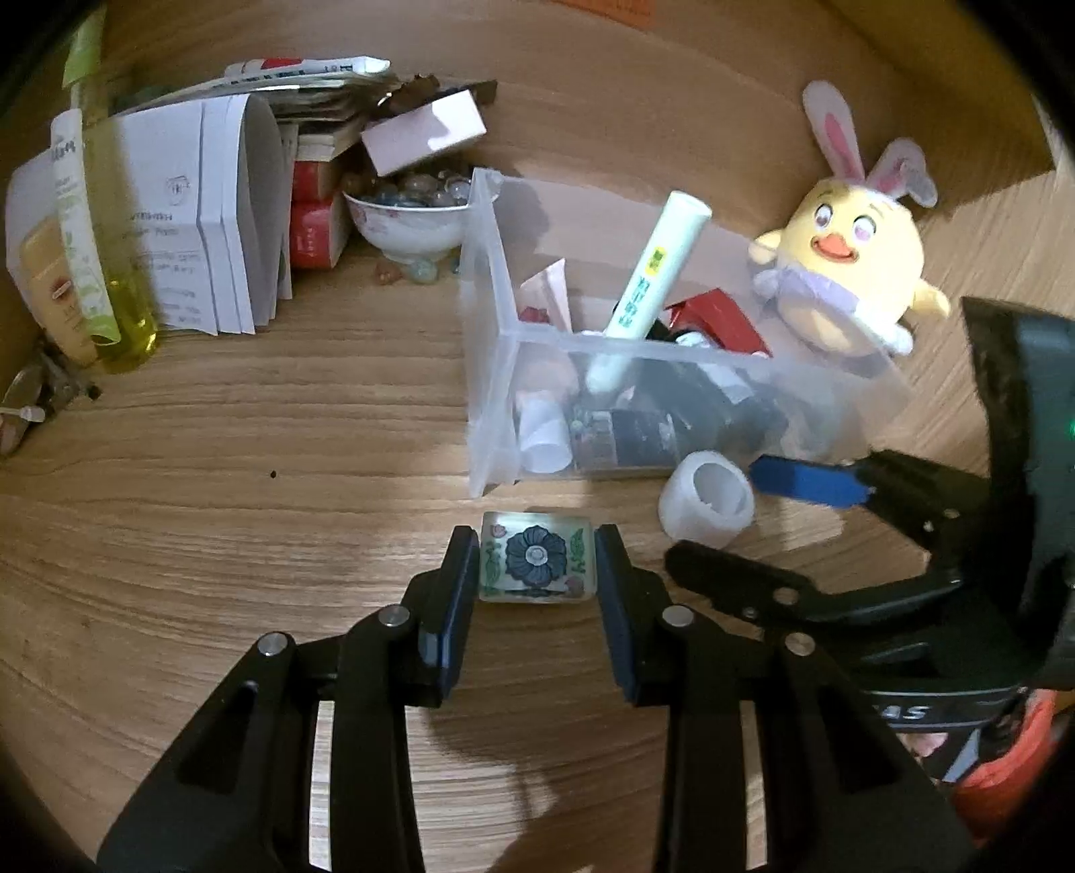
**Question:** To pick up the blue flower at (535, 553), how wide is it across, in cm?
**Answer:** 1.8 centimeters

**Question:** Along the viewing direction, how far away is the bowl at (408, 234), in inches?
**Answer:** 8.6 inches

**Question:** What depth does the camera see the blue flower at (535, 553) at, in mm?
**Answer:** 117 millimeters

